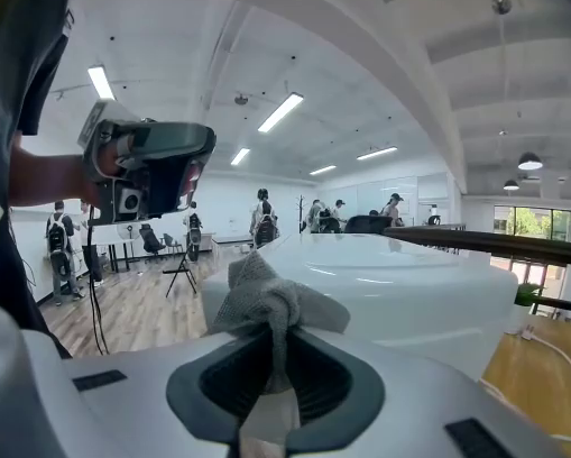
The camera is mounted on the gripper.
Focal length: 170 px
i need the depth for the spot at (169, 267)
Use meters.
3.540 m
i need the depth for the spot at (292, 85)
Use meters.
2.717 m
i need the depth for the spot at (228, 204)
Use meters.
5.446 m
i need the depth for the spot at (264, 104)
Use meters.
3.260 m
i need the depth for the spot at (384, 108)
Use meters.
3.159 m
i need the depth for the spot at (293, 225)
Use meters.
6.026 m
